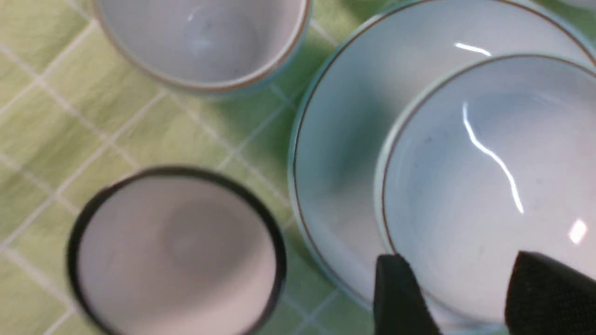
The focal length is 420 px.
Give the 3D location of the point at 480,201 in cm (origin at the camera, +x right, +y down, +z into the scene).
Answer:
(8.8, 1.3, 21.4)

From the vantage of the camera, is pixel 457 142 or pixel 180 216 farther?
pixel 457 142

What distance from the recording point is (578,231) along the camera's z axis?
0.217m

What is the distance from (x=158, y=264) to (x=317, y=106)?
0.318 ft

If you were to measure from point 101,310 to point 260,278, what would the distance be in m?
0.060

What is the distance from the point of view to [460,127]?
0.210 meters

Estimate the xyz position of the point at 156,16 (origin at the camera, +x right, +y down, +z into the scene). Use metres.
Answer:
(-0.071, -0.076, 0.202)

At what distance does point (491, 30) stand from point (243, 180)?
140 millimetres

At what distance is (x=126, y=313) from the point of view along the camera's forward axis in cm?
16.1

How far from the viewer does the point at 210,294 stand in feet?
0.558

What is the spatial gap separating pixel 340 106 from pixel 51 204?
0.148 metres

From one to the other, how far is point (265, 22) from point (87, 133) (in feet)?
0.331

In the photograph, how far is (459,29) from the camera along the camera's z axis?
20.1 centimetres

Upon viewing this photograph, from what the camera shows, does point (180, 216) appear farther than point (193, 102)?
No

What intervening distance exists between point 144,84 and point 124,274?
3.63 inches

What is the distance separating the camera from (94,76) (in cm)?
20.1

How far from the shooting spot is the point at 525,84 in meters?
0.205

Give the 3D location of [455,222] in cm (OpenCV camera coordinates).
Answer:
(7.5, 2.4, 21.3)

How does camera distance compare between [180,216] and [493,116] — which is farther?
[493,116]

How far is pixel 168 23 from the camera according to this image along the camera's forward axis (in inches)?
7.97

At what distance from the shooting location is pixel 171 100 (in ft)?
0.675
